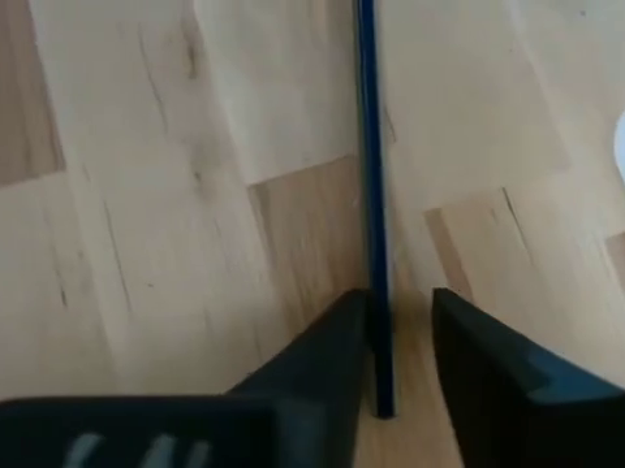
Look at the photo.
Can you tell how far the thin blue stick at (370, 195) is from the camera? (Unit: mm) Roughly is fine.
109mm.
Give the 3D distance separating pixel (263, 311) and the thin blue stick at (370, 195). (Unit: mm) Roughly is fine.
40mm.
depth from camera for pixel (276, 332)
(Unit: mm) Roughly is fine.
106mm.
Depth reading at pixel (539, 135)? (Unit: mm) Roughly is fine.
110mm.
